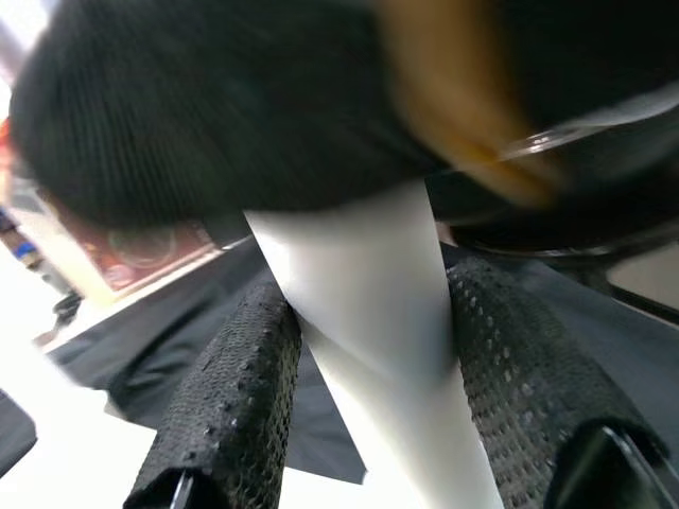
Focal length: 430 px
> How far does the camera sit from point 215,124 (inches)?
2.4 inches
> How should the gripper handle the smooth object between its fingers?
It should maintain a gentle, even grip on both sides so that the object neither slips nor becomes deformed.
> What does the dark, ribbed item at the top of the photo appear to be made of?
Knitted or ribbed fabric
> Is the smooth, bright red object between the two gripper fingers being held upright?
The smooth object between the gripper fingers is white, not red.
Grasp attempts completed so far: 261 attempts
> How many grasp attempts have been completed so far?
261 attempts
